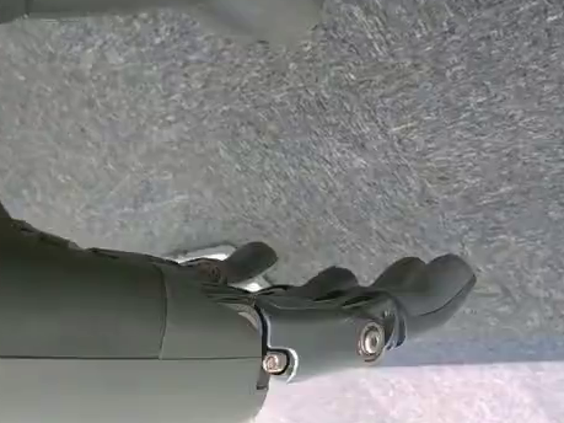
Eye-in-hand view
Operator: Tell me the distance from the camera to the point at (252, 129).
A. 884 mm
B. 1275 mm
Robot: A
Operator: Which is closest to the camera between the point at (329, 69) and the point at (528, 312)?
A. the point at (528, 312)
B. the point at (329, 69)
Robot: B
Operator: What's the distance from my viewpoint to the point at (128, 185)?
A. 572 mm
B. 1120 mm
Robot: B
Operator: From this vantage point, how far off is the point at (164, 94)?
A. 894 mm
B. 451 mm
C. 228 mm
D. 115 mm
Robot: A
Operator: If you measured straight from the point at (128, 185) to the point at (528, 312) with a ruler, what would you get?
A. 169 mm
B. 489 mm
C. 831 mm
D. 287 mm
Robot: C
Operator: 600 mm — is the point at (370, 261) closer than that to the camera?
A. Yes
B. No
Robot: B
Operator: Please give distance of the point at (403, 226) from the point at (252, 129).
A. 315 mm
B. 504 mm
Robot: A
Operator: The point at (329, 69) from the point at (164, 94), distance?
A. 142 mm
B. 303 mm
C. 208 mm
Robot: B
